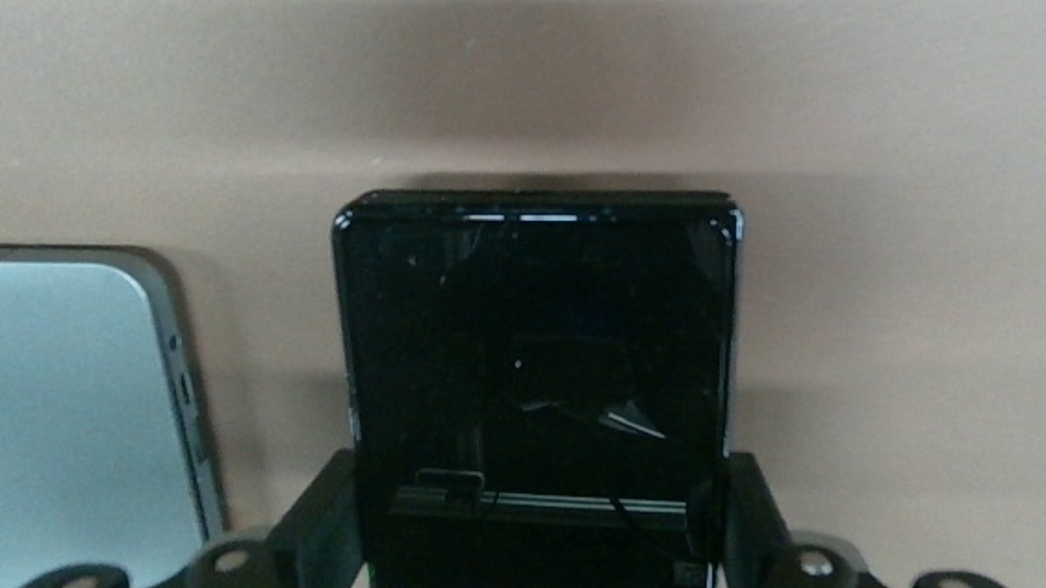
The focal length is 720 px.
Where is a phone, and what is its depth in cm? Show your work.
Position in the image: (538, 336)
Edge pixels: (353, 424), (727, 424)
Size in the image = 727 - 353 = 374 px
Actual size ~ 7.0 cm
Depth = focal length * actual size / size in the image = 720 * 7.0 / 374 = 13.5 cm
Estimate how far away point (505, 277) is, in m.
0.125
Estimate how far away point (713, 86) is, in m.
0.145
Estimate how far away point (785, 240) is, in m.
0.154
